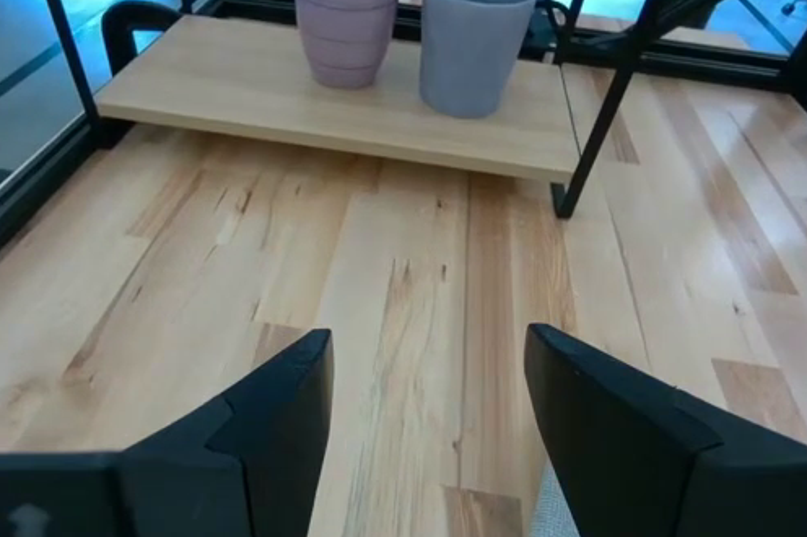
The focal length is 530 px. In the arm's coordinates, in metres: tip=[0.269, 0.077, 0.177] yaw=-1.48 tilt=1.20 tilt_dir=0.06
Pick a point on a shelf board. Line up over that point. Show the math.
Shelf board: at (339, 114)
Going straight down, the gripper lands: below the picture
Error right in the picture ≈ -0.034 m
Error up in the picture ≈ 0.340 m
Picture right, in the arm's axes = (cos(yaw), sin(yaw)) = (cos(-1.48), sin(-1.48)) = (0.091, -0.996)
Picture up, in the arm's axes = (-sin(yaw), cos(yaw)) = (0.996, 0.091)
Move = error right * picture right + error up * picture up = -0.034 * (0.091, -0.996) + 0.340 * (0.996, 0.091) = (0.336, 0.065) m
Goal = tip + move = (0.269, 0.077) + (0.336, 0.065) = (0.605, 0.142) m
Distance to move = sqrt(0.336^2 + 0.065^2) = 0.342 m
Lined up before the move (within 0.02 m)? 0.342 >= 0.02, so no
